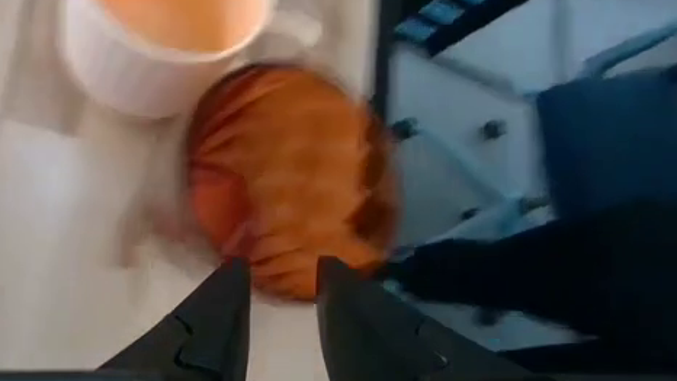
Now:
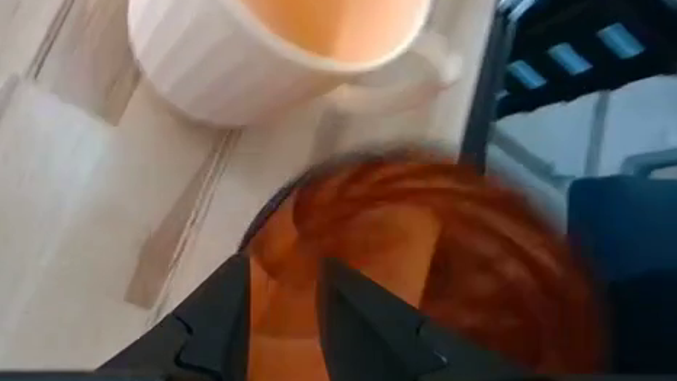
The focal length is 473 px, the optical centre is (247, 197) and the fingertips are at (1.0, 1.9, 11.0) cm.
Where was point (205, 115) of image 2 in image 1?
[141, 111]
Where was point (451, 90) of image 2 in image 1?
[350, 45]
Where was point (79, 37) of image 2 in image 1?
[36, 73]
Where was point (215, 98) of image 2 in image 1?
[138, 100]
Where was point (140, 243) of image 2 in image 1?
[113, 223]
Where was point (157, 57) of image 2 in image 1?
[91, 81]
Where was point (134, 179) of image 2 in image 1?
[98, 174]
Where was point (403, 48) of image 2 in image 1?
[258, 29]
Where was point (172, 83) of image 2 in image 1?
[107, 95]
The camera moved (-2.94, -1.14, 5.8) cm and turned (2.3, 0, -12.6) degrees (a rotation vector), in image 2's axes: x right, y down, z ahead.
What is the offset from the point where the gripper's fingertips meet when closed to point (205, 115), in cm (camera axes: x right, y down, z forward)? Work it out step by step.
Match in image 1: (141, 111)
Lens distortion: small
Corrected for the turn = (141, 111) rotated by (-2.3, 0, 12.6) degrees = (161, 110)
Disparity in x = 161 − 205 = -44 px
Pixels from centre = 161 − 247 = -86 px
Depth = (focal length × move right − pixels from centre × move ahead) / disparity = (473 × (-2.94) − (-86) × 5.8) / (-44) = (-1390.62 − (-498.8)) / (-44) = -891.82 / (-44) = 20.3 cm
Right of the camera = (x − centre x) × depth / focal length = (205 − 247) × 20.3 / 473 = -1.8 cm
Down from the camera = (y − centre y) × depth / focal length = (115 − 197) × 20.3 / 473 = -3.5 cm
From the fingertips = (right, down, depth) − fingertips = (-1.8, -3.5, 20.3) − (1.0, 1.9, 11.0) = (-2.8, -5.4, 9.3) cm
Is that point where the fingertips would close? no
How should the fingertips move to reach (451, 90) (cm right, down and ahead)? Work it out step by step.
Match in image 1: (350, 45)
Lens distortion: small
Corrected for the turn = (350, 45) rotated by (-2.3, 0, 12.6) degrees = (377, 91)
Disparity in x = 377 − 451 = -74 px
Pixels from centre = 377 − 247 = 130 px
Depth = (focal length × move right − pixels from centre × move ahead) / disparity = (473 × (-2.94) − 130 × 5.8) / (-74) = (-1390.62 − 754) / (-74) = -2144.62 / (-74) = 29.0 cm
Right of the camera = (x − centre x) × depth / focal length = (451 − 247) × 29.0 / 473 = 12.5 cm
Down from the camera = (y − centre y) × depth / focal length = (90 − 197) × 29.0 / 473 = -6.6 cm
From the fingertips = (right, down, depth) − fingertips = (12.5, -6.6, 29.0) − (1.0, 1.9, 11.0) = (11.5, -8.5, 18.0) cm
Is that point where the fingertips would close? no
